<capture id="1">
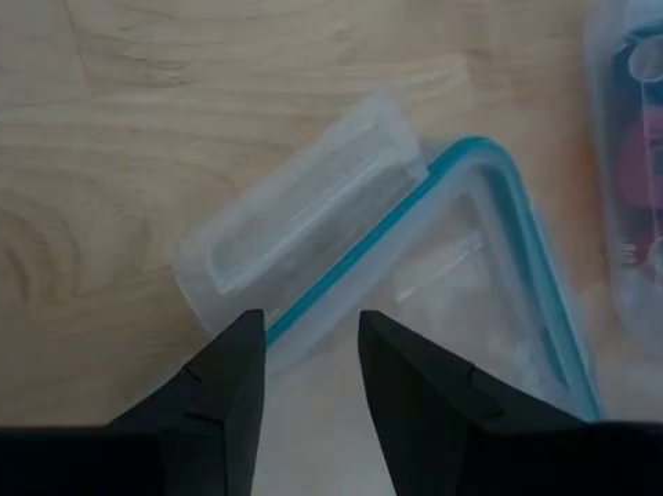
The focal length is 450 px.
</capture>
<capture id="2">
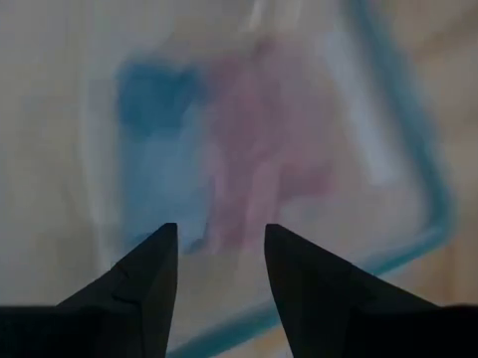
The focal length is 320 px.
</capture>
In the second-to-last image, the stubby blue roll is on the right.
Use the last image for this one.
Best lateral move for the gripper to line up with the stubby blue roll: left.
